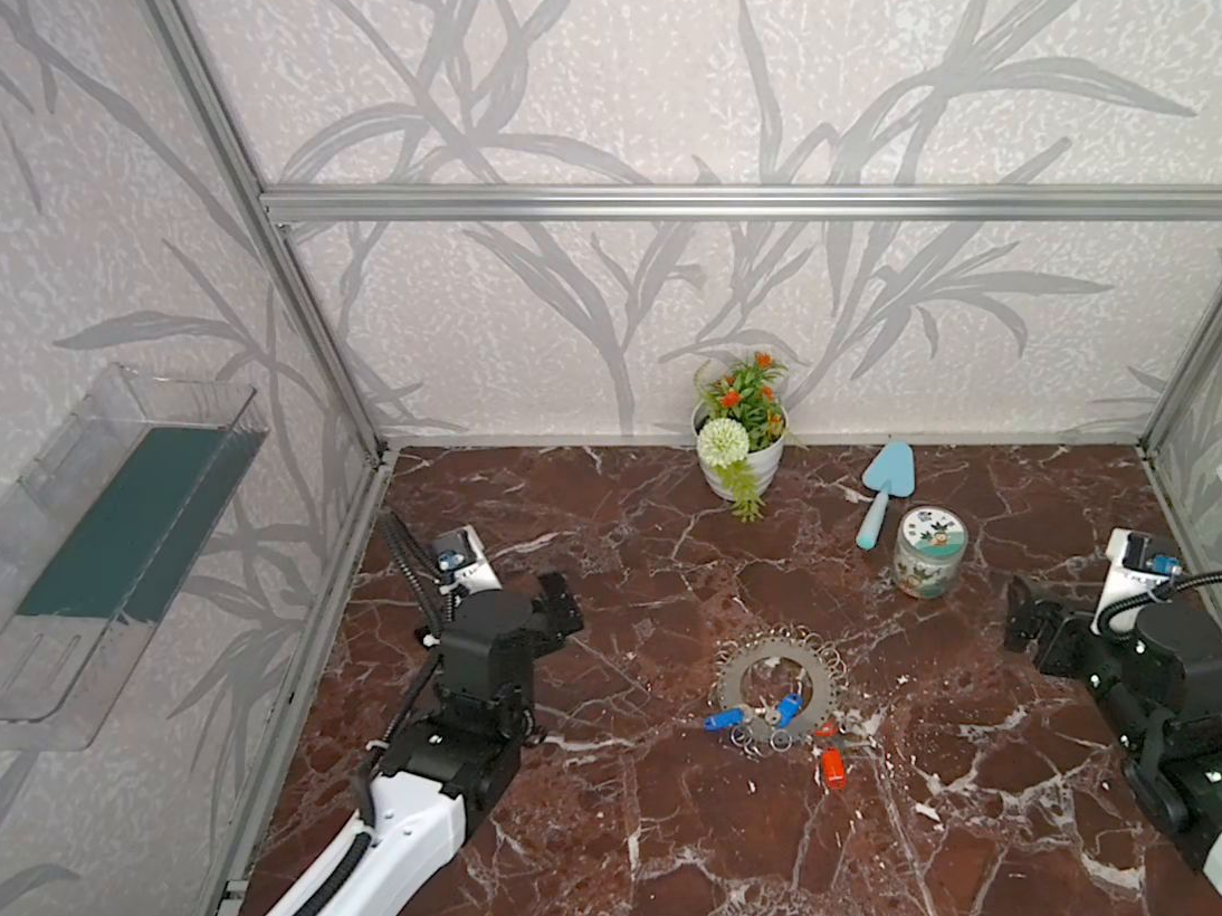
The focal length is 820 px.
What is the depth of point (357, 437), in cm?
123.4
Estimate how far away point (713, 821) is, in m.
0.879
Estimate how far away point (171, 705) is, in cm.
84.8
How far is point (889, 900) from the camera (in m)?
0.828
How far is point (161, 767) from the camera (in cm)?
83.1
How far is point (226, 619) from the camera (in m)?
0.935
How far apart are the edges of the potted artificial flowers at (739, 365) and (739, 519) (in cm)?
20.4
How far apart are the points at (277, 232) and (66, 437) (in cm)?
38.4
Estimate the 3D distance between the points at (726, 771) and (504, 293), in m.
0.674
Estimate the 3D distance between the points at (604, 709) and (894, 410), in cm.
62.5
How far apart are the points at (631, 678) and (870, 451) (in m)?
0.501
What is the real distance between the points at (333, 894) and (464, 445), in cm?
85.7
